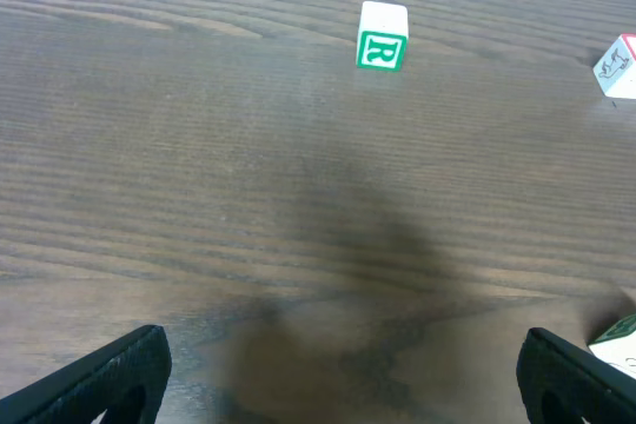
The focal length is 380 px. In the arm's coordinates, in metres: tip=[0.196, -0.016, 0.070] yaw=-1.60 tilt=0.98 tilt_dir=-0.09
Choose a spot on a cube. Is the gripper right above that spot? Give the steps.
Cube: at (635, 64)
Where the gripper would land: (319, 383)
Gap right in the picture: about 0.199 m
Gap up in the picture: about 0.195 m
Picture right, in the arm's axes = (cos(yaw), sin(yaw)) = (cos(-1.60), sin(-1.60)) = (-0.029, -1.000)
Picture up, in the arm's axes = (-sin(yaw), cos(yaw)) = (1.000, -0.029)
Move = gap right * picture right + gap up * picture up = 0.199 * (-0.029, -1.000) + 0.195 * (1.000, -0.029) = (0.189, -0.205) m
Goal = tip + move = (0.196, -0.016) + (0.189, -0.205) = (0.385, -0.221) m
Length of the move = sqrt(0.189^2 + (-0.205)^2) = 0.279 m
Lined up (within 0.02 m)? 0.279 >= 0.02, so no
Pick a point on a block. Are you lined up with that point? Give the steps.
Block: at (383, 22)
Where the gripper would land: (319, 383)
Gap right in the picture: about 0.030 m
Gap up in the picture: about 0.208 m
Picture right, in the arm's axes = (cos(yaw), sin(yaw)) = (cos(-1.60), sin(-1.60)) = (-0.029, -1.000)
Picture up, in the arm's axes = (-sin(yaw), cos(yaw)) = (1.000, -0.029)
Move = gap right * picture right + gap up * picture up = 0.030 * (-0.029, -1.000) + 0.208 * (1.000, -0.029) = (0.207, -0.036) m
Goal = tip + move = (0.196, -0.016) + (0.207, -0.036) = (0.403, -0.052) m
Length of the move = sqrt(0.207^2 + (-0.036)^2) = 0.210 m
Lined up (within 0.02 m)? 0.210 >= 0.02, so no
